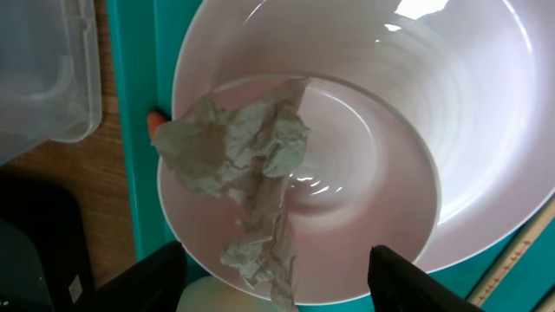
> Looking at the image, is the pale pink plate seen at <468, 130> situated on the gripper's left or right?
Right.
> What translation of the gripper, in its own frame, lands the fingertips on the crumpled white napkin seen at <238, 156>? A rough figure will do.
Left 2 cm, up 2 cm, forward 3 cm.
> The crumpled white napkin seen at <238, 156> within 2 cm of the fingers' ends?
No.
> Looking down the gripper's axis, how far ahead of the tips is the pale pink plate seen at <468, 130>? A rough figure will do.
6 cm.
